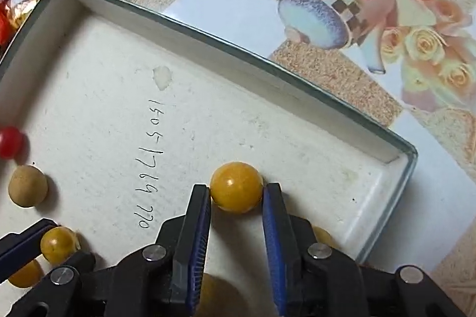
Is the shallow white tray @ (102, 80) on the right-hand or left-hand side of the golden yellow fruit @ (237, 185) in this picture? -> left
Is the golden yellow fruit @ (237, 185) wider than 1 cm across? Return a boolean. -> true
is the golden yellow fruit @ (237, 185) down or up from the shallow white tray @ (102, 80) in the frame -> down
